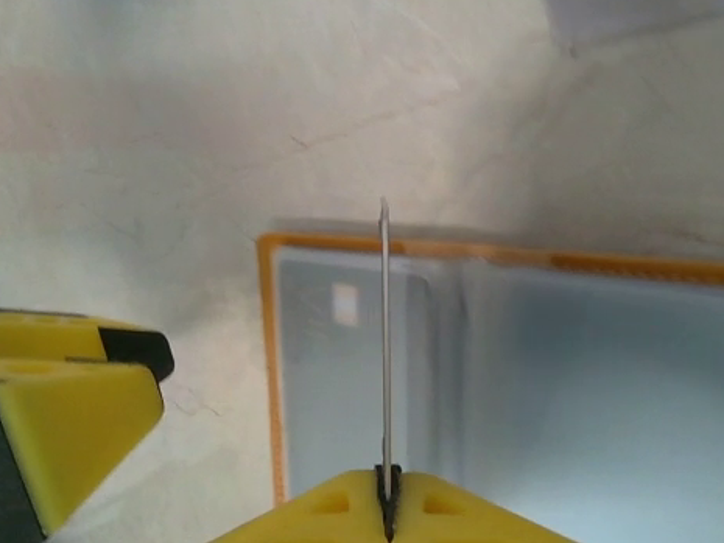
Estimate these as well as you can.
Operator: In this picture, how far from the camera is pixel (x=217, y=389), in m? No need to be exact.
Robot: I'd estimate 0.24 meters.
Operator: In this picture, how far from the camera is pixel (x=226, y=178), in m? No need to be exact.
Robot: I'd estimate 0.21 meters.
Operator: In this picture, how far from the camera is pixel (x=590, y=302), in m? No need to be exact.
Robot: I'd estimate 0.13 meters.
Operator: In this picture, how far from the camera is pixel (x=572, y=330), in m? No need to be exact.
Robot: I'd estimate 0.13 meters.
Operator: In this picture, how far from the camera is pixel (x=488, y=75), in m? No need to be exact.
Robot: I'd estimate 0.14 meters.
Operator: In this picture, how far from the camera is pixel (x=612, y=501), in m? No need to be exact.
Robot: I'd estimate 0.13 meters.
